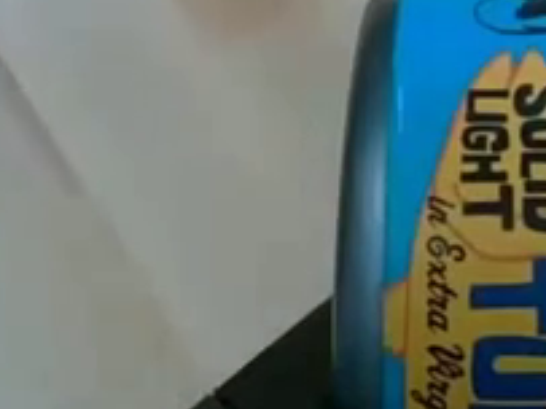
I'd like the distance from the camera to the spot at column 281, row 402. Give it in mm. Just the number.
74
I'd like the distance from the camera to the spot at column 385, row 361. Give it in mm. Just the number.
71
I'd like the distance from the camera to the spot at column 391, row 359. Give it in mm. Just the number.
71
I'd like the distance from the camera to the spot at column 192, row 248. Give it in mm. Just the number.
218
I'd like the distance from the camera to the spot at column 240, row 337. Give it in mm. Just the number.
213
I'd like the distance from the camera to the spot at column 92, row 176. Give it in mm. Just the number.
224
